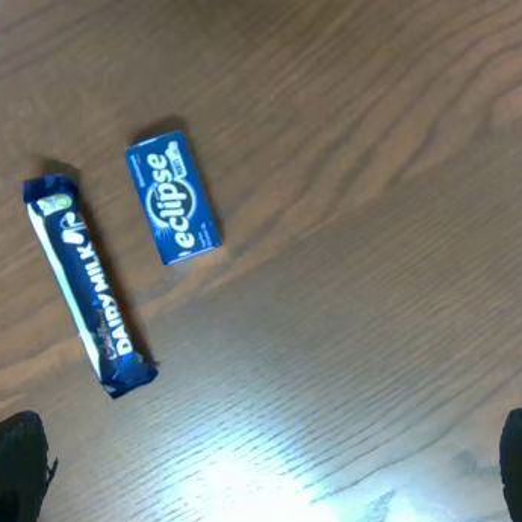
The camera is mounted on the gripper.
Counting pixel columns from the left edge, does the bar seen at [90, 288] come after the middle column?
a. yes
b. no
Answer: b. no
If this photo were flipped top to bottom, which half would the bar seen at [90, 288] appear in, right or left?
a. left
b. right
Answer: a. left
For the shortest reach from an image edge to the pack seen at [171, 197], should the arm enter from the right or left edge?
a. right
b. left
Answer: b. left
